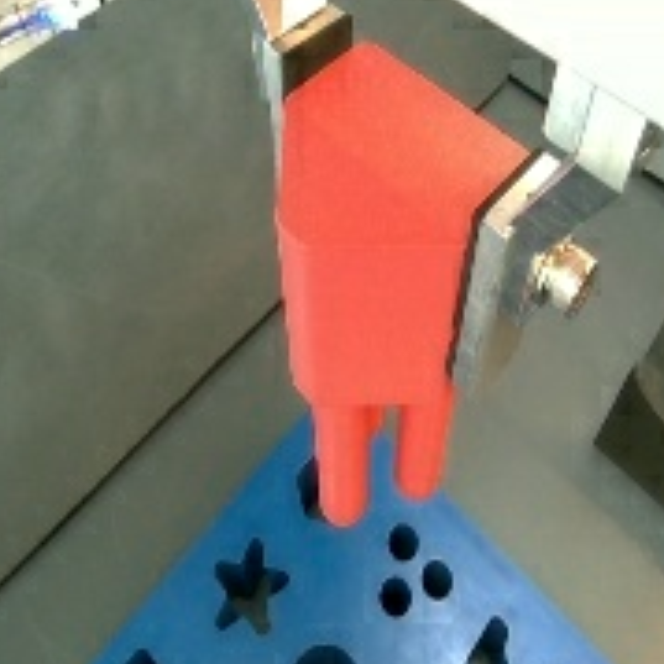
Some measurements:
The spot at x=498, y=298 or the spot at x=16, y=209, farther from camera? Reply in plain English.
Looking at the spot at x=498, y=298 and the spot at x=16, y=209, the one further back is the spot at x=16, y=209.
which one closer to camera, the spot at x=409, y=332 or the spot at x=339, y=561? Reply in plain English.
The nearer to the camera, of the spot at x=409, y=332 and the spot at x=339, y=561, is the spot at x=409, y=332.
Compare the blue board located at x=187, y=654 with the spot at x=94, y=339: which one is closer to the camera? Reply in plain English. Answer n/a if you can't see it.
Of the two, the blue board located at x=187, y=654 and the spot at x=94, y=339, the one nearest the camera is the blue board located at x=187, y=654.
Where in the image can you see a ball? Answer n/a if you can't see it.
n/a
